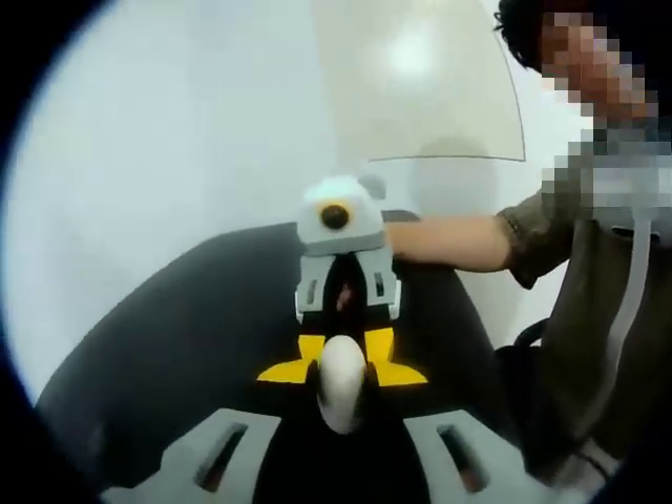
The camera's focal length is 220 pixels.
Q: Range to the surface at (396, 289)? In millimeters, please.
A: I'd estimate 177 mm.
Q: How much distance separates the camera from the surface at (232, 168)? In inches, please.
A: I'd estimate 24.5 in.
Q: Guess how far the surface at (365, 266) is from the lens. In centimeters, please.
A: Its depth is about 19.8 cm.
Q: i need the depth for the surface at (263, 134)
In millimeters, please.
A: It's 569 mm away.
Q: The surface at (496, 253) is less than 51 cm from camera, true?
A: Yes.
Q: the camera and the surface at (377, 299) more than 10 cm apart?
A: Yes.
